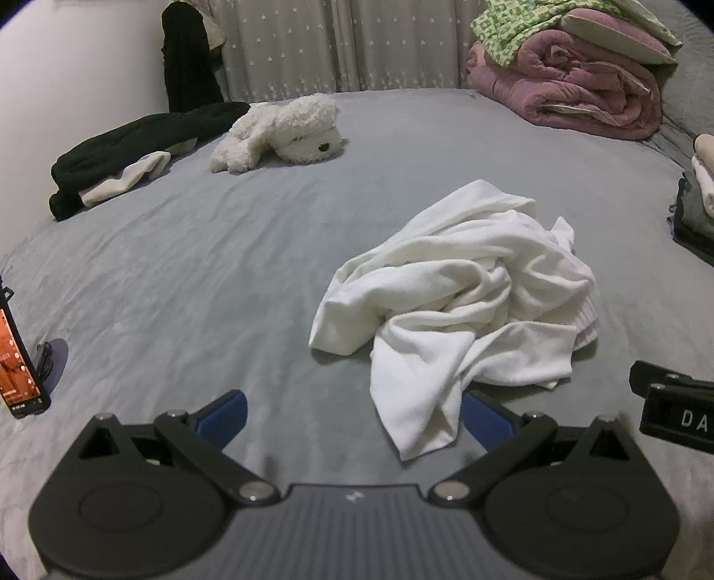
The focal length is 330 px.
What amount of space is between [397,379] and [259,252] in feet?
0.70

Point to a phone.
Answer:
[20, 353]

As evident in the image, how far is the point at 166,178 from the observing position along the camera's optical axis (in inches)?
24.12

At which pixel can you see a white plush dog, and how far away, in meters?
[277,134], 0.497 meters

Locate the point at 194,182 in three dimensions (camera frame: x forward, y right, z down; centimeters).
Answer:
(54.5, -30.2, -25.0)

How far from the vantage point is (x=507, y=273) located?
188 mm

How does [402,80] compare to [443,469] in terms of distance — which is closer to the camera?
[443,469]

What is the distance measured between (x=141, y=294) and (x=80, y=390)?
12.6 centimetres

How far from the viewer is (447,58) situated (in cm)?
172.2

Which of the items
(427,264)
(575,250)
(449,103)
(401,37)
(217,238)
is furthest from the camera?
(401,37)

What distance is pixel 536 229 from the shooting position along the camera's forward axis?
0.665ft

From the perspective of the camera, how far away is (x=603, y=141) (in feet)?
1.95

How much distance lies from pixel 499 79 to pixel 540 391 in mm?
1072

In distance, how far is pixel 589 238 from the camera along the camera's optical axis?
0.980ft

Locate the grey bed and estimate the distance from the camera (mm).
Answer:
(201, 268), 323 mm

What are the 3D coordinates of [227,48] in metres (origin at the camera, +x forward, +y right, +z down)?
(1.744, -0.935, -1.960)

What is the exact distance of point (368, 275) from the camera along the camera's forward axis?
0.21m

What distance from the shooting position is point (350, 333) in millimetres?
218

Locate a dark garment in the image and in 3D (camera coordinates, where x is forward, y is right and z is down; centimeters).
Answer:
[134, 152], at (64.0, -55.9, -41.3)

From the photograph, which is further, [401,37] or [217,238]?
[401,37]

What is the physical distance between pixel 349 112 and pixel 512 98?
0.49m

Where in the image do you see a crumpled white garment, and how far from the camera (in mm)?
(460, 304), 190 mm
